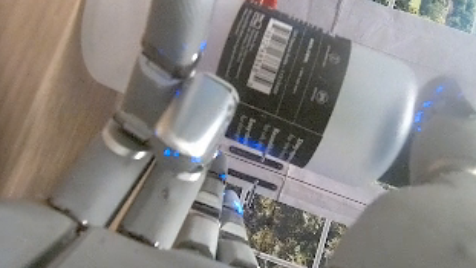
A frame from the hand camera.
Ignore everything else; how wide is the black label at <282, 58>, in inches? 1.8
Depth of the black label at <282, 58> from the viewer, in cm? 13.1
